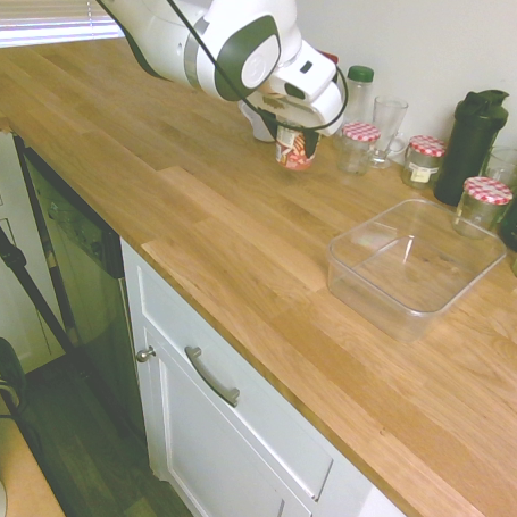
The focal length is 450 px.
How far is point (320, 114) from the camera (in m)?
0.63
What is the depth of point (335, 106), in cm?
63.3
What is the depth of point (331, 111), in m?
0.63
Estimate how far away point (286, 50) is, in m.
0.58
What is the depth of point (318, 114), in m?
0.64
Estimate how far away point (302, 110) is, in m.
0.66
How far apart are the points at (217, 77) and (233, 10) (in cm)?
7.2
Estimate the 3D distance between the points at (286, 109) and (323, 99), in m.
0.09
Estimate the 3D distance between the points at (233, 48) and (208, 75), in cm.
4.2
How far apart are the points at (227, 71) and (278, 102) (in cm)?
19.9
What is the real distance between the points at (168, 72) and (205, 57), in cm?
7.2
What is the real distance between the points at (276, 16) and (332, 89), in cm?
13.2
